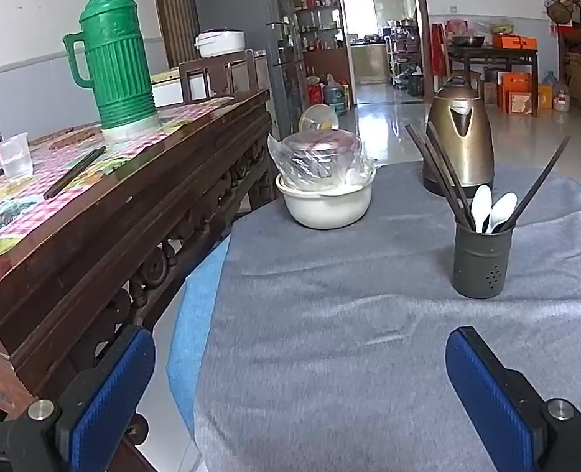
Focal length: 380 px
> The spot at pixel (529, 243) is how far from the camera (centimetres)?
53.6 cm
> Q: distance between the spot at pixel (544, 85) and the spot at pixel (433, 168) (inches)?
175.9 in
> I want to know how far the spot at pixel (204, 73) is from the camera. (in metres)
1.671 m
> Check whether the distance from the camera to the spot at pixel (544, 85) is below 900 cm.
yes
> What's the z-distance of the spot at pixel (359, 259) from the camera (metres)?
0.586 m
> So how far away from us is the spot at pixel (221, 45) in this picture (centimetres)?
226.3 cm
